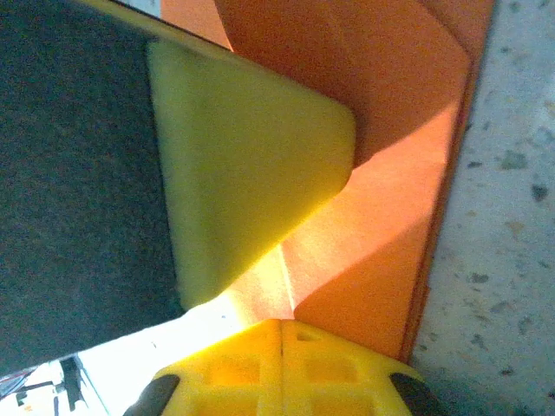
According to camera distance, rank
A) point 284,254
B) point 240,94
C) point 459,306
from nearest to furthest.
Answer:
point 240,94, point 459,306, point 284,254

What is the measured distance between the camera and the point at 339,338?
0.078m

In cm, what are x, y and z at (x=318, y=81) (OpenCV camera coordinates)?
(0.8, -2.6, 6.8)

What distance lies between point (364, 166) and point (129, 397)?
8.81 inches

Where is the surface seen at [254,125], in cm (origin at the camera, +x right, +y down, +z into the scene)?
(-0.3, -1.1, 4.3)

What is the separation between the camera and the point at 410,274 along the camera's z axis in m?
0.064

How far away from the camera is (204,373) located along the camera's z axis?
2.55 inches

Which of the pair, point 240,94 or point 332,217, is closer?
point 240,94

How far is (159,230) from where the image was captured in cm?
4.1

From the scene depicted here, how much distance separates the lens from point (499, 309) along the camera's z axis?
0.056 m

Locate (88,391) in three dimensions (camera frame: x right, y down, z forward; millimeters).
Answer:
(-169, 160, 298)

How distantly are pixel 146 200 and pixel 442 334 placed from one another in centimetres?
5.8

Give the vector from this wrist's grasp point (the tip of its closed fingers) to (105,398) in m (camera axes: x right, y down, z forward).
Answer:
(-0.135, 0.109, 0.166)

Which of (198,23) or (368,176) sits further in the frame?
(198,23)

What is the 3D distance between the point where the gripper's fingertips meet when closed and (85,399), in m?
0.323

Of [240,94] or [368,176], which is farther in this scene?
[368,176]

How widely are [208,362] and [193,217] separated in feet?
0.133

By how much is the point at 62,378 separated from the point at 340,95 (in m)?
0.388

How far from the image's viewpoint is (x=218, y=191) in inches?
1.63

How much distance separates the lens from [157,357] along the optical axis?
166mm

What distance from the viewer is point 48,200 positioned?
38mm

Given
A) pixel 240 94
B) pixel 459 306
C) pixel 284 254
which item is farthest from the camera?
pixel 284 254

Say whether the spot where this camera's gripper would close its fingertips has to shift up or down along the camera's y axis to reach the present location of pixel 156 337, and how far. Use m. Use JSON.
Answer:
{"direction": "down", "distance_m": 0.026}

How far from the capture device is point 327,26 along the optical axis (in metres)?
0.064

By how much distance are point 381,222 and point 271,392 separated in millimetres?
37

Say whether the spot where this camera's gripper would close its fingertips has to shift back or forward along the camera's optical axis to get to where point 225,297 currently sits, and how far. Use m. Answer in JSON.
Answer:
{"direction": "forward", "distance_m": 0.019}

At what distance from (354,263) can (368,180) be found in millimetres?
18
